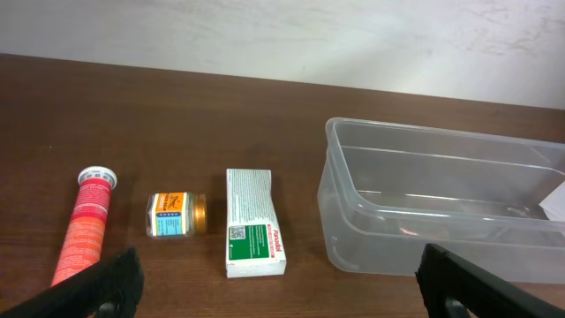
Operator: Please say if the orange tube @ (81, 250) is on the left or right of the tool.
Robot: Left
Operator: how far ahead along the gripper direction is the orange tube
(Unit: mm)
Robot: 95 mm
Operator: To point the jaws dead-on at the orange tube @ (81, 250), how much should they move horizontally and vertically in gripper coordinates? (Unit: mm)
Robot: Left 156 mm, then down 87 mm
